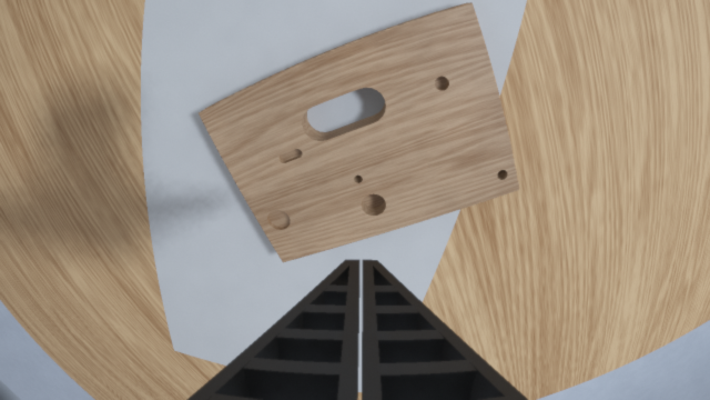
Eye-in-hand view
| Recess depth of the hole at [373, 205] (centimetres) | 1.0 centimeters |
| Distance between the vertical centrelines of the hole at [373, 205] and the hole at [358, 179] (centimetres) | 1.8 centimeters |
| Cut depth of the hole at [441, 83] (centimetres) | 0.5 centimeters |
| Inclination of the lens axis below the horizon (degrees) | 61° |
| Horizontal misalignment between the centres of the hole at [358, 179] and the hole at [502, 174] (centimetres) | 7.9 centimeters |
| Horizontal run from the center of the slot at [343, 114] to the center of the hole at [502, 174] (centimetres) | 9.1 centimeters |
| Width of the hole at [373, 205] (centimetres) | 1.4 centimeters |
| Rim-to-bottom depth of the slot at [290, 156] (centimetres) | 0.4 centimeters |
